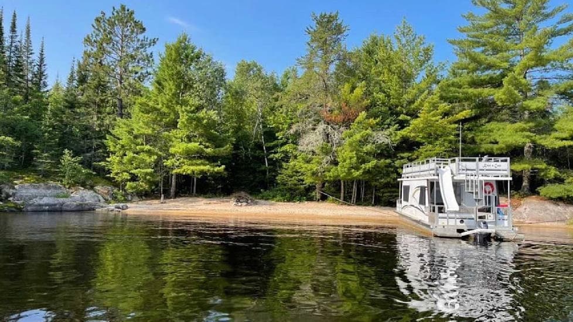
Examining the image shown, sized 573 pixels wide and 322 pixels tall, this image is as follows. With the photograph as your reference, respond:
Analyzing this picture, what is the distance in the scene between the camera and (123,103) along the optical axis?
4556 cm

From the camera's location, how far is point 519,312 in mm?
7199

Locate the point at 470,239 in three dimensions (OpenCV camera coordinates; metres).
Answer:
(8.25, 3.51, 17.61)

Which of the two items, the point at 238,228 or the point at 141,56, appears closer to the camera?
the point at 238,228

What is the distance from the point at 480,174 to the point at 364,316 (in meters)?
14.2

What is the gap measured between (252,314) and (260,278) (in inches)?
109

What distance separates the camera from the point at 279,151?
1421 inches

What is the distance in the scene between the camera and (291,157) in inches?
1395

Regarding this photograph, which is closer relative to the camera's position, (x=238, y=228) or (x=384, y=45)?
(x=238, y=228)

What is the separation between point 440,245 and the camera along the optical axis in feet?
51.3

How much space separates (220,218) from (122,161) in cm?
1281

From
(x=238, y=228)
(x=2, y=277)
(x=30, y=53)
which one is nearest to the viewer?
(x=2, y=277)

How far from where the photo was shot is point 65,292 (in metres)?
7.70

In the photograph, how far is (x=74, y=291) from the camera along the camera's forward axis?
25.6ft

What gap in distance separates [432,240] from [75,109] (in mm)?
39374

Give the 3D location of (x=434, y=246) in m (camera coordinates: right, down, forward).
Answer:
(5.77, 3.32, 15.28)

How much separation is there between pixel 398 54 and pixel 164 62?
66.7 ft

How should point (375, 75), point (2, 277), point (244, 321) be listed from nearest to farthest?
1. point (244, 321)
2. point (2, 277)
3. point (375, 75)

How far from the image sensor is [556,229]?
23.4 m

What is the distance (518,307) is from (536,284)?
8.15 feet

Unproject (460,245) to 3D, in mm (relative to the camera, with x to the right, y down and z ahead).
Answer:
(7049, 3411, 15906)

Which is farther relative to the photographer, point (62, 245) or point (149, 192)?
point (149, 192)

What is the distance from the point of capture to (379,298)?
25.8 ft
